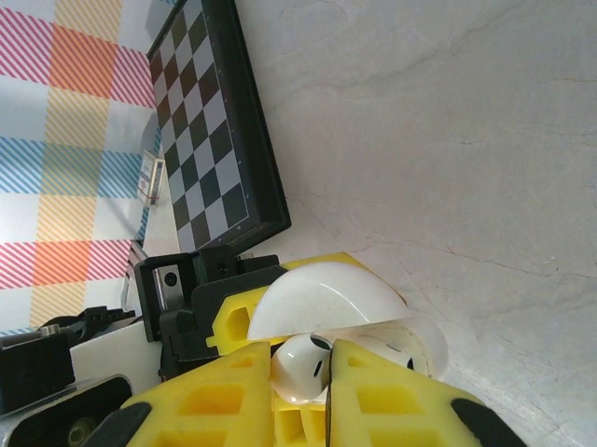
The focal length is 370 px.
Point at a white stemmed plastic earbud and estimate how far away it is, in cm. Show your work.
Location: (301, 360)
Edge pixels: (297, 403), (303, 334)
Apparent size = sqrt((303 - 297)**2 + (403 - 334)**2) = 69 px
True size ~ 1.6 cm
Depth = focal length * true size / apparent size = 370 * 1.6 / 69 = 8.6 cm
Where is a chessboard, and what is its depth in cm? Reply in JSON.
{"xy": [227, 195], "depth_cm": 41.2}
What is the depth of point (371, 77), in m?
0.322
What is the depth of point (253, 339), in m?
0.101
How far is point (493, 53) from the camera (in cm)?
25.0
